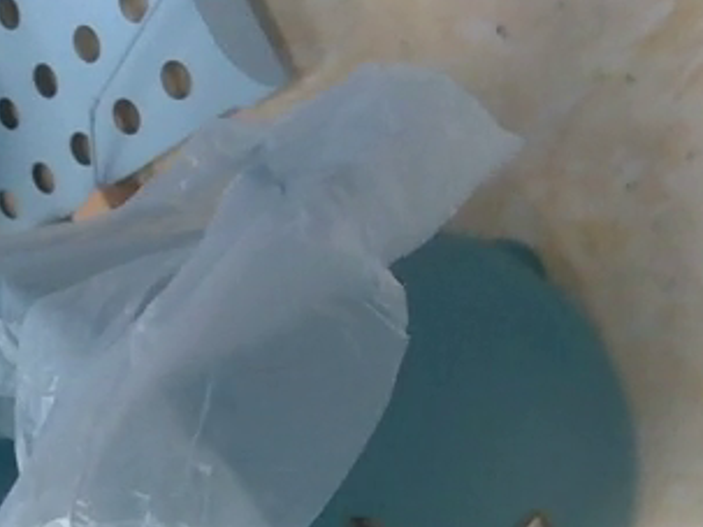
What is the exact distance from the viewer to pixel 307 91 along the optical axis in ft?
1.635

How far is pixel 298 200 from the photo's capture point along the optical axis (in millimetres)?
202

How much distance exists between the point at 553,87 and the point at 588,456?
0.517ft

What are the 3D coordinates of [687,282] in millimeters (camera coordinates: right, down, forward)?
(128, 9, 427)

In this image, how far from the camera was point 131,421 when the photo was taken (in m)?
0.178

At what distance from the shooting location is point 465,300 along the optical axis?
34.4 cm

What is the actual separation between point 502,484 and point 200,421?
0.461 ft

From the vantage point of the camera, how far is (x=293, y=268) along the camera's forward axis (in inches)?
7.63

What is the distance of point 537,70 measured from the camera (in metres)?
0.443

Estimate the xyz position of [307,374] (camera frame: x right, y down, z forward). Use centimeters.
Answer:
(-0.9, 2.1, 18.9)

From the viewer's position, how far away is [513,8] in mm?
443

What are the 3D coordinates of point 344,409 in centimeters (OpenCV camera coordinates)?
(-0.2, 2.8, 19.1)

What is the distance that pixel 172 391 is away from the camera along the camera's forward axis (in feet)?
0.591

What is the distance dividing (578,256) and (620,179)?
35mm

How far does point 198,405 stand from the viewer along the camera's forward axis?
0.180m

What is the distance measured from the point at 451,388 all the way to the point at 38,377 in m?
0.128

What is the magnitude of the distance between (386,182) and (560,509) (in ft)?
0.517

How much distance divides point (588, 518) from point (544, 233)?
14.1 centimetres
